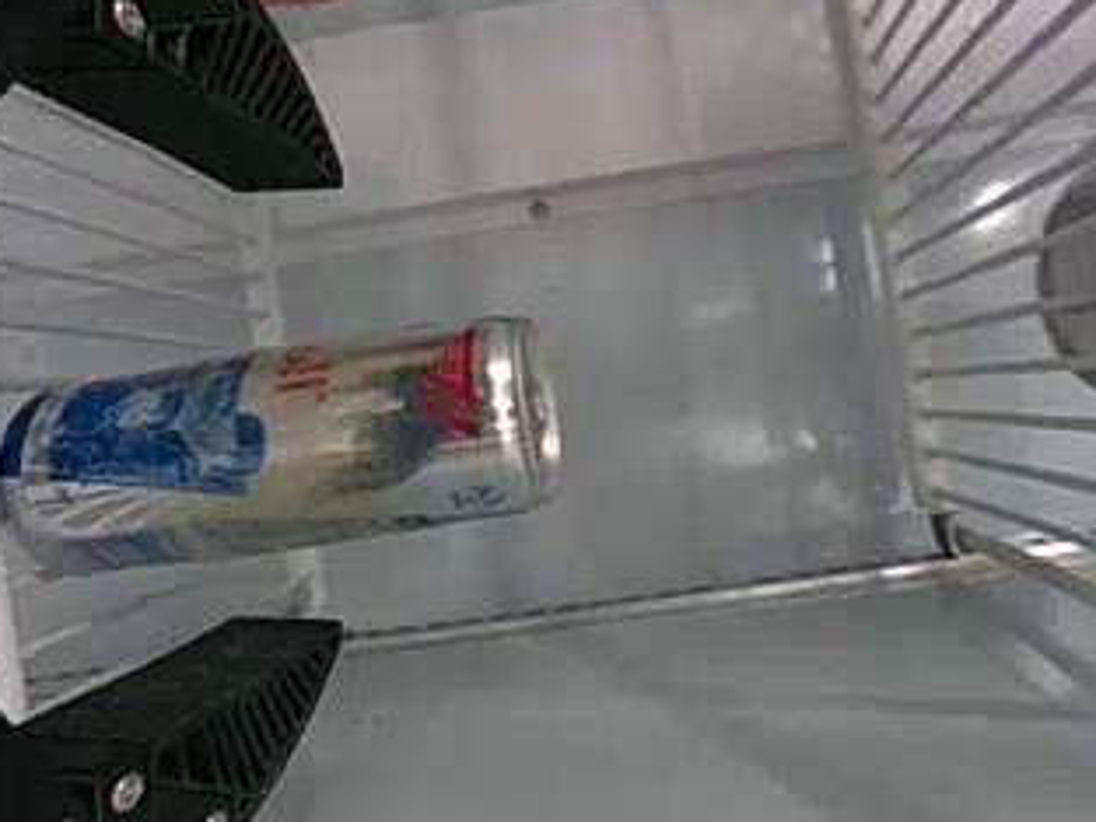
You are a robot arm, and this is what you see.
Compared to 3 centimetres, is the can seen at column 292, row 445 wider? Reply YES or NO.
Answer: YES
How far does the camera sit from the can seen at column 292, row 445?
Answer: 18 centimetres
